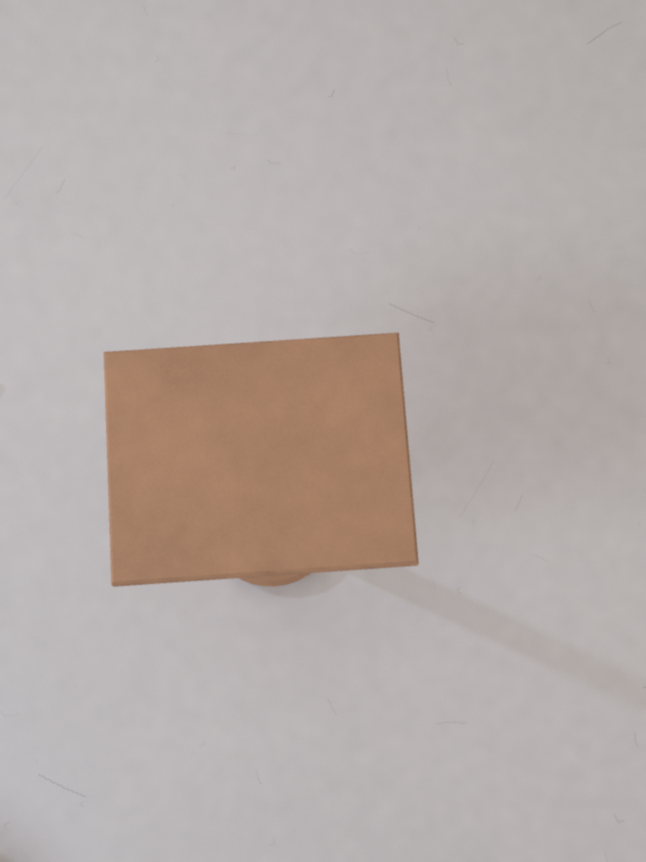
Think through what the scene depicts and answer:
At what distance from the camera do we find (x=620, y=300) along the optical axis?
2.243 feet

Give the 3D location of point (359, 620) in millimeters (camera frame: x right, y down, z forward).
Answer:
(17, 90, 646)

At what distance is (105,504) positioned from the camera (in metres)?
0.658

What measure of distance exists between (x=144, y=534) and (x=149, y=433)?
0.038 metres

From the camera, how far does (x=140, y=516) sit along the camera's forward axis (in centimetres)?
50.8

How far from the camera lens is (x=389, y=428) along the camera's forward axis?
1.693 ft

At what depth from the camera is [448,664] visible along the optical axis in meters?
0.641

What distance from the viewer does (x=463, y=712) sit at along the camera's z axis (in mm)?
636

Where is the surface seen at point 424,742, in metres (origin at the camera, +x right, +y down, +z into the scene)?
(0.047, 0.144, 0.633)

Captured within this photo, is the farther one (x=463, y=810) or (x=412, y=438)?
(x=412, y=438)

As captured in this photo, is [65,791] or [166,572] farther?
[65,791]

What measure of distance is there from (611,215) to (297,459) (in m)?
0.268

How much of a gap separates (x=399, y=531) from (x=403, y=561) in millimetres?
11

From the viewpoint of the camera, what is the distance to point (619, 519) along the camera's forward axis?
65.7 cm

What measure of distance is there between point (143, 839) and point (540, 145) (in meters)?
0.393

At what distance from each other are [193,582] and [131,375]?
0.524ft

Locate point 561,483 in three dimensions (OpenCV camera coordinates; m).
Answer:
(0.115, 0.025, 0.661)

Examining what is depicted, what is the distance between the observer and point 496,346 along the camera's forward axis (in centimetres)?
67.8

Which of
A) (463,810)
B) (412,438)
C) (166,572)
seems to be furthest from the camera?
(412,438)

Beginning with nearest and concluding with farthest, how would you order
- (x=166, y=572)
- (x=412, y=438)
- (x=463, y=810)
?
(x=166, y=572) < (x=463, y=810) < (x=412, y=438)

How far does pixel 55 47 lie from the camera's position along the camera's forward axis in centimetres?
71.5

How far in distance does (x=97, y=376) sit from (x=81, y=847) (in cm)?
22.2
